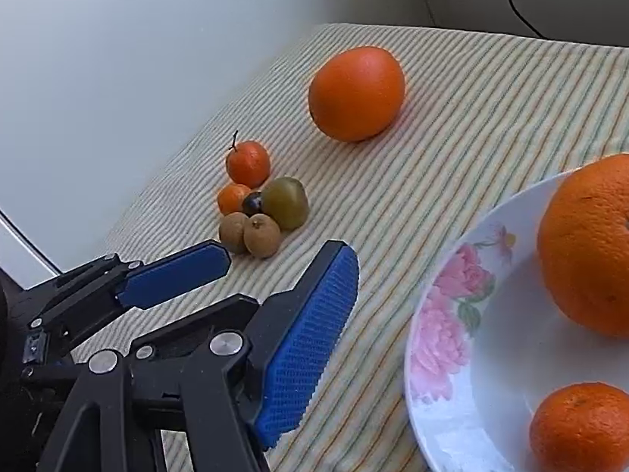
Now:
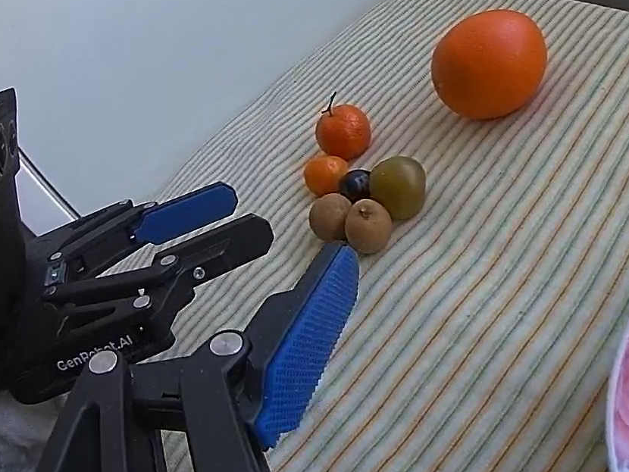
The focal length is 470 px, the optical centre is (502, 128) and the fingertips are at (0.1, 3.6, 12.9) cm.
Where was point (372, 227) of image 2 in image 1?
[262, 235]
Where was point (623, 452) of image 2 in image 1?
[417, 389]
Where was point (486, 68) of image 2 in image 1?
[349, 98]
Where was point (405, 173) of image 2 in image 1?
[288, 191]
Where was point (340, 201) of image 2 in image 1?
[240, 217]
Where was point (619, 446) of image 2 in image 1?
[414, 384]
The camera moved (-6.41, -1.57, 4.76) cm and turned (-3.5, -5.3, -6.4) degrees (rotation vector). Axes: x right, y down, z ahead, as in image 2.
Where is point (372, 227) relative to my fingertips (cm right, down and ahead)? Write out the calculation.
In image 1: (262, 235)
Lens distortion: too large to triangulate
Depth ≈ 22.7 cm
Right of the camera ≈ -6.5 cm
Down from the camera ≈ 5.0 cm
From the fingertips = (right, down, depth) - fingertips = (-6.5, 5.0, 22.7) - (0.1, 3.6, 12.9) = (-6.6, 1.4, 9.8) cm
Between the fingers? no
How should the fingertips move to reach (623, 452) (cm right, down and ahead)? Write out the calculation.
In image 1: (417, 389)
Lens distortion: too large to triangulate
Depth ≈ 11.6 cm
Right of the camera ≈ 3.8 cm
Down from the camera ≈ 10.1 cm
From the fingertips = (right, down, depth) - fingertips = (3.8, 10.1, 11.6) - (0.1, 3.6, 12.9) = (3.7, 6.5, -1.3) cm
Between the fingers? no
